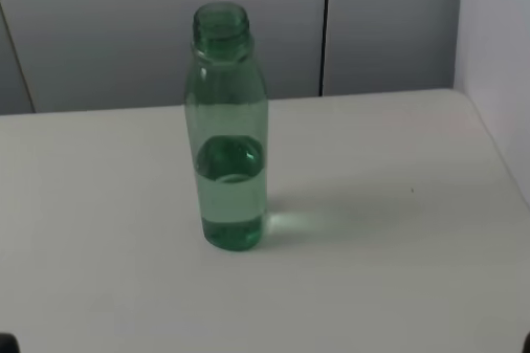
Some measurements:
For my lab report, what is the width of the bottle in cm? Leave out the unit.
6.3
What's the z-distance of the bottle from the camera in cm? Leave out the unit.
49.5
